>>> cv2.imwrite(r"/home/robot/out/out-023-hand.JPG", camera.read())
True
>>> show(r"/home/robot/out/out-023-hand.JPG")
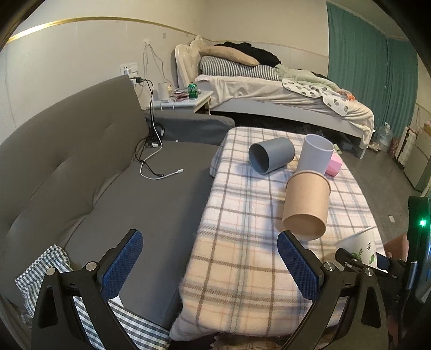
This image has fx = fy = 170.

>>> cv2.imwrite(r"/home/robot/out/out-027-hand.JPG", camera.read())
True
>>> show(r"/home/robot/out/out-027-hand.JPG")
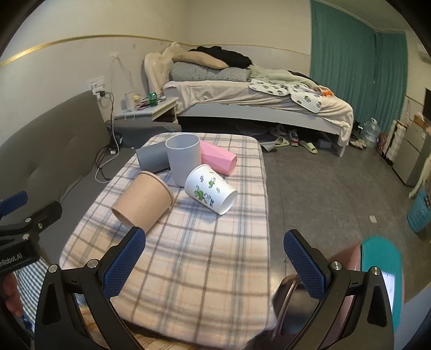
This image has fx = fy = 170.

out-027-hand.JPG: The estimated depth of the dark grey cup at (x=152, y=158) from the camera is 14.9 inches.
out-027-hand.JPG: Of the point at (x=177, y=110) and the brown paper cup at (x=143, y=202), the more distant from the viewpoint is the point at (x=177, y=110).
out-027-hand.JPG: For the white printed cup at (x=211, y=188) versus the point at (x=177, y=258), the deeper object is the white printed cup at (x=211, y=188).
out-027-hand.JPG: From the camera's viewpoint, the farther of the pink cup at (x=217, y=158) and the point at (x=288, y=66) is the point at (x=288, y=66).
